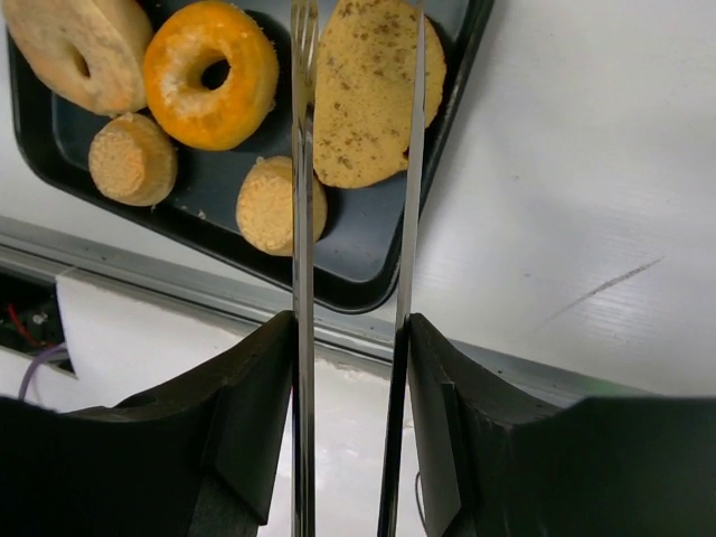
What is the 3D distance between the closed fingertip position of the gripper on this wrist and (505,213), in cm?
16.2

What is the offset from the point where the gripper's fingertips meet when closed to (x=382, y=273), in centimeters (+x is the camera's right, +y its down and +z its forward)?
(1.6, -1.3, 16.4)

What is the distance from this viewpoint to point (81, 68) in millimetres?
315

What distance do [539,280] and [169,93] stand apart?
26.8cm

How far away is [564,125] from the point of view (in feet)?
0.807

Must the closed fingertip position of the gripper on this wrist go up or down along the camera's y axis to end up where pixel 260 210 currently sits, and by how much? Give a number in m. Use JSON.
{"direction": "up", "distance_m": 0.055}

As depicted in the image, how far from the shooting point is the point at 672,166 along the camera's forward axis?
23.4 cm

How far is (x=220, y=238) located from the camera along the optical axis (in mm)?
344

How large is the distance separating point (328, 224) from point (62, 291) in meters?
0.301

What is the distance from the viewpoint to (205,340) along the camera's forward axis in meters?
0.385

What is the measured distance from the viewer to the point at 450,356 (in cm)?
10.2

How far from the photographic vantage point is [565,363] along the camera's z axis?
292 mm

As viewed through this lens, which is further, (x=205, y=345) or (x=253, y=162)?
(x=205, y=345)

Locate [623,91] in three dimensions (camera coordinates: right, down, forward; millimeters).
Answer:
(136, -93, 231)

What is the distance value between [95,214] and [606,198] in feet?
1.340

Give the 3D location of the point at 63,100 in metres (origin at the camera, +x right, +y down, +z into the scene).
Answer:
(-0.254, -0.138, 0.361)

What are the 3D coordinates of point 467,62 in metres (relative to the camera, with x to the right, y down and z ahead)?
(0.052, -0.107, 0.231)

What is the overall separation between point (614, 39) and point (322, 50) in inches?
6.17

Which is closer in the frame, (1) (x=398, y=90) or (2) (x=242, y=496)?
(2) (x=242, y=496)

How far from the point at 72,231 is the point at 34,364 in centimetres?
20.2

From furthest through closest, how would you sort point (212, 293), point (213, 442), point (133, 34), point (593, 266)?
point (212, 293)
point (133, 34)
point (593, 266)
point (213, 442)

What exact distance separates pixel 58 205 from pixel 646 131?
47.0 centimetres

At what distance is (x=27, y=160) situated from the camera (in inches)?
14.37

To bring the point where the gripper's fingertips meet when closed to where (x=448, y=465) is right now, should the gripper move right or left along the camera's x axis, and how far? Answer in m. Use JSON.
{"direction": "right", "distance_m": 0.019}

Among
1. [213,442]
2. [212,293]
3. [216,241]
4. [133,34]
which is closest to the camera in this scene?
[213,442]

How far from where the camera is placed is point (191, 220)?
0.352 metres

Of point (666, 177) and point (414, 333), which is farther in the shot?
point (666, 177)
